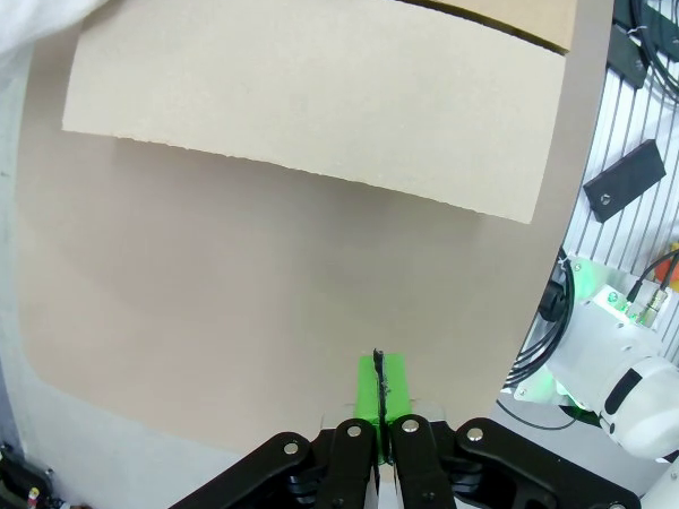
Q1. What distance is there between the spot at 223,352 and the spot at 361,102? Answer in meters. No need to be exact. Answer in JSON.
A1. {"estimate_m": 0.29}

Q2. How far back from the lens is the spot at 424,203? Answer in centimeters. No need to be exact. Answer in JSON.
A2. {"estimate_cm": 36}

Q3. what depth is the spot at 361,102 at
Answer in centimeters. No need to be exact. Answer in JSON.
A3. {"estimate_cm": 23}

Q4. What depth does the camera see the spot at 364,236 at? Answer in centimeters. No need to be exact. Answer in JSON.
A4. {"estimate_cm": 37}

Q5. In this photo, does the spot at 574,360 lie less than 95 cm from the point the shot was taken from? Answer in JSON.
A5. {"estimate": true}

